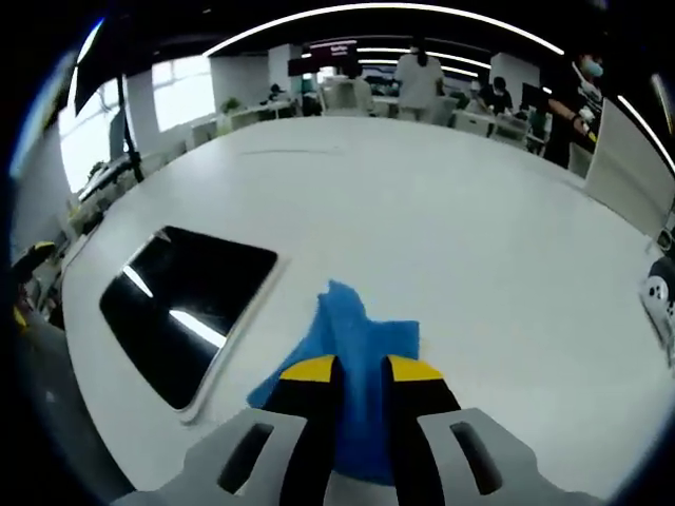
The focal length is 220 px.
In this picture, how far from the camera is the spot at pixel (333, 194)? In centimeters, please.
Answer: 28.5 cm
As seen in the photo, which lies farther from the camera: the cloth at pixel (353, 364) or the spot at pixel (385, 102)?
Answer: The spot at pixel (385, 102)
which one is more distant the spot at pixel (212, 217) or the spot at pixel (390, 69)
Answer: The spot at pixel (390, 69)
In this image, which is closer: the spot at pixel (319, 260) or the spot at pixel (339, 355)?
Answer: The spot at pixel (339, 355)
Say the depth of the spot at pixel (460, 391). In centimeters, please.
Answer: 10.8 cm
